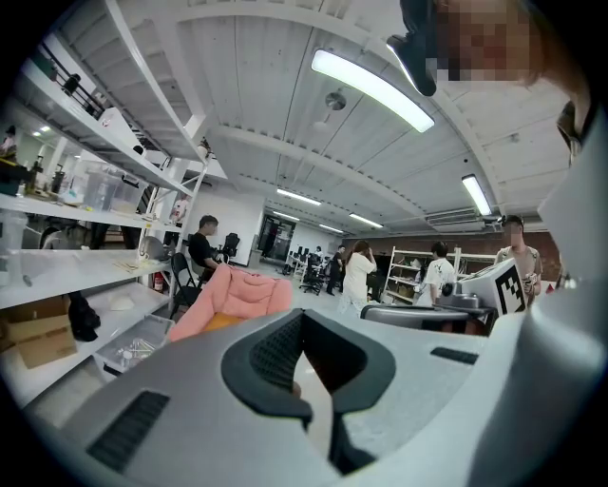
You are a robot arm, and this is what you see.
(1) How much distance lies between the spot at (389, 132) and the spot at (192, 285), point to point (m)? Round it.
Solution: 3.27 m
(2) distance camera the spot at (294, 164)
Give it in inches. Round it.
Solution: 114 in
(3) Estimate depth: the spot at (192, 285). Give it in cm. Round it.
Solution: 154 cm
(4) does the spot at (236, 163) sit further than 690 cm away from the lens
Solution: no
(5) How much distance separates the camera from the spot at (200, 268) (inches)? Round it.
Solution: 62 in
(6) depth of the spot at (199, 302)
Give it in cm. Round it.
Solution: 78 cm
